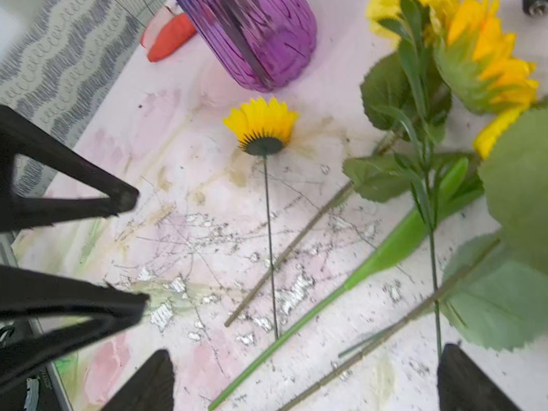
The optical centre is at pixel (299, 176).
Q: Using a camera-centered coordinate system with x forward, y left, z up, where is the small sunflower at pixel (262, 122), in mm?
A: (303, 33, 39)
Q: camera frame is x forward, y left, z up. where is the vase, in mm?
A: (287, 46, 127)
